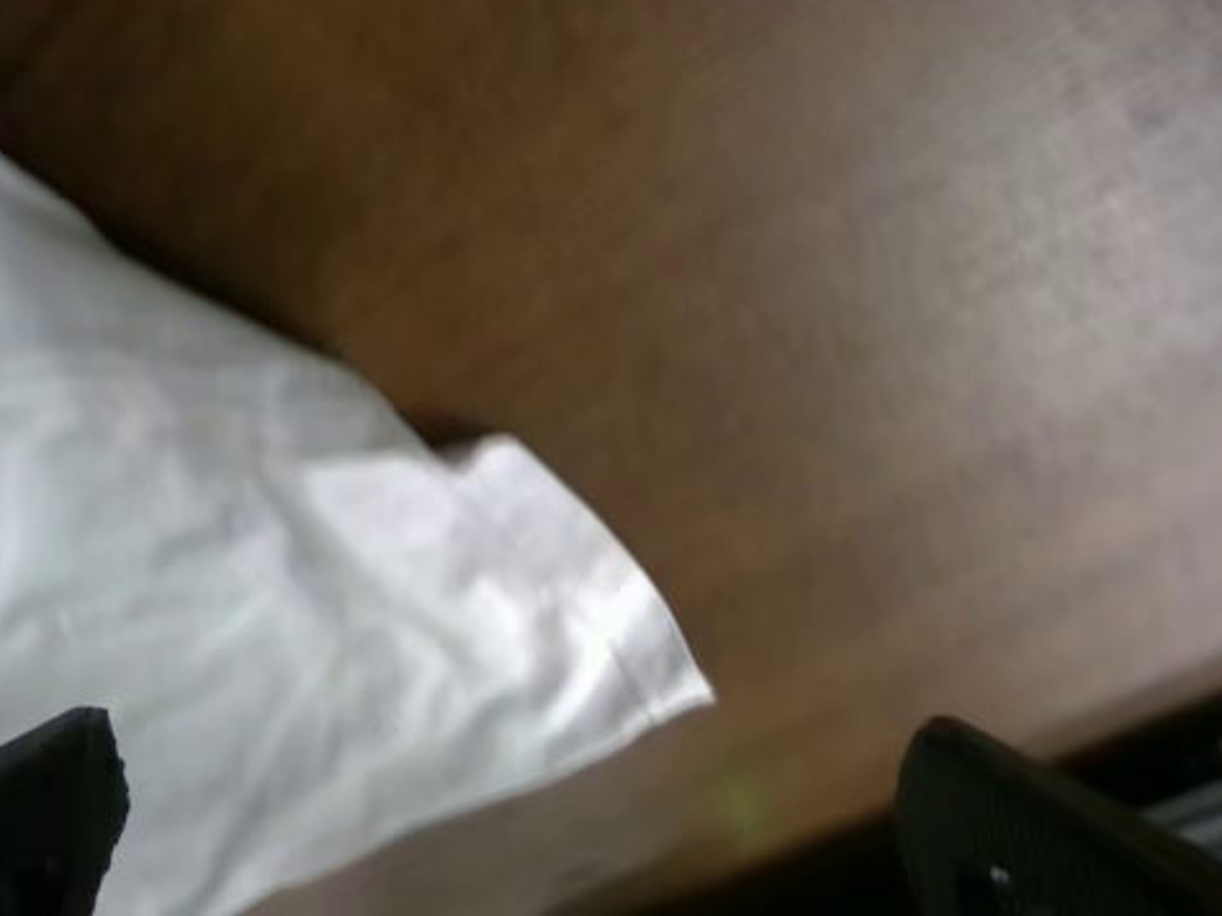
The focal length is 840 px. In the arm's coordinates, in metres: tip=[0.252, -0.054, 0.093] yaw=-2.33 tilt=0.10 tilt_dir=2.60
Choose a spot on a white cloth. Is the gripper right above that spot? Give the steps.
White cloth: at (57, 500)
Going straight down, the gripper lands at: (502, 367)
Error right in the picture ~ -0.108 m
Error up in the picture ~ -0.034 m
Picture right, in the arm's axes = (cos(yaw), sin(yaw)) = (cos(-2.33), sin(-2.33)) = (-0.688, -0.725)
Picture up, in the arm's axes = (-sin(yaw), cos(yaw)) = (0.725, -0.688)
Move = error right * picture right + error up * picture up = -0.108 * (-0.688, -0.725) + (-0.034) * (0.725, -0.688) = (0.050, 0.102) m
Target = tip + move = (0.252, -0.054) + (0.050, 0.102) = (0.302, 0.048) m
Distance to move = sqrt(0.050**2 + 0.102**2) = 0.114 m
Lined up (within 0.02 m)? 0.114 >= 0.02, so no
